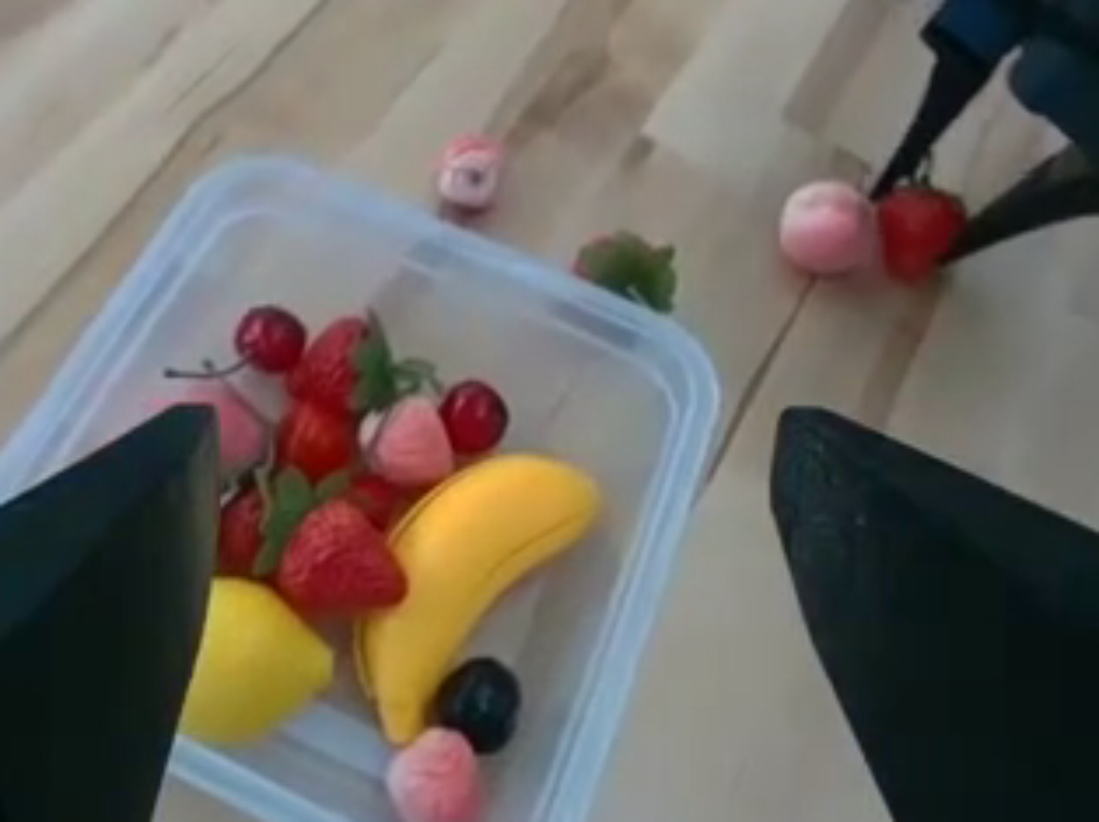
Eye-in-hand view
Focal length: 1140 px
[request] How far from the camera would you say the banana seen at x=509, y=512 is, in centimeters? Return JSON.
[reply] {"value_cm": 37.0}
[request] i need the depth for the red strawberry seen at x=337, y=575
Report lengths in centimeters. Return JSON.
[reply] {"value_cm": 35.3}
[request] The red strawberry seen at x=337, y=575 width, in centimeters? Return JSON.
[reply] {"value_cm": 3.5}
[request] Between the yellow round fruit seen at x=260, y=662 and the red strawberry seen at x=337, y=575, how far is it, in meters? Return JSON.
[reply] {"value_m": 0.037}
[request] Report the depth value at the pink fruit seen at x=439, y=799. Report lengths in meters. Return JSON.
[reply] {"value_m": 0.324}
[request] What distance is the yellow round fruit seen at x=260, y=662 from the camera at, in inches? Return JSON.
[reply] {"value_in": 13.0}
